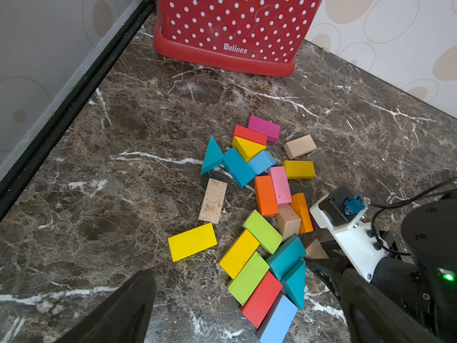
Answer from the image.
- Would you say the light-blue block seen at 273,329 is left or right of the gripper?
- right
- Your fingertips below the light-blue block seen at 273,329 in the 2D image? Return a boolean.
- false
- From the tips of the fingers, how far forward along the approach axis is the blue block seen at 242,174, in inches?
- 8.4 inches
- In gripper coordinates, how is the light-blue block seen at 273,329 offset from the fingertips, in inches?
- 1.5 inches to the right, 8.0 inches down and 3.0 inches forward
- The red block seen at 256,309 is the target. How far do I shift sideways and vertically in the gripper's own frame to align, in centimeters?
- 1.5 centimeters to the right and 18.2 centimeters down
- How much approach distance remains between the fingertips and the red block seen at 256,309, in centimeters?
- 8.8 centimeters
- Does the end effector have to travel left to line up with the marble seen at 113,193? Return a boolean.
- true
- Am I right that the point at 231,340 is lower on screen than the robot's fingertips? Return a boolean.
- true
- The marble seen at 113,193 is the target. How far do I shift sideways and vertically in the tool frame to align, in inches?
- 7.2 inches to the left and 2.3 inches down
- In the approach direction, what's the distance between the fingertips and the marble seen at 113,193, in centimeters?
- 16.2 centimeters
